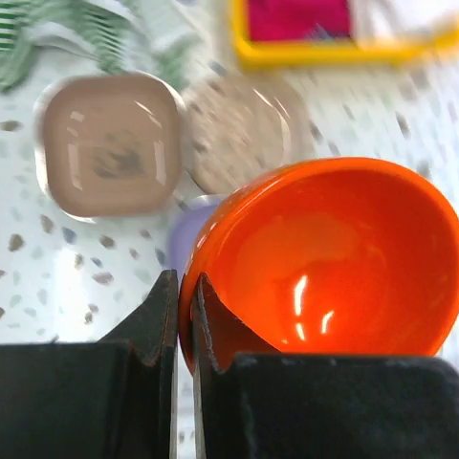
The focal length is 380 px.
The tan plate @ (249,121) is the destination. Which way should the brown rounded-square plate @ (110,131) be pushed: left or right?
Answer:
right
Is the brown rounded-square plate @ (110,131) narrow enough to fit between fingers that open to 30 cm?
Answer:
Yes
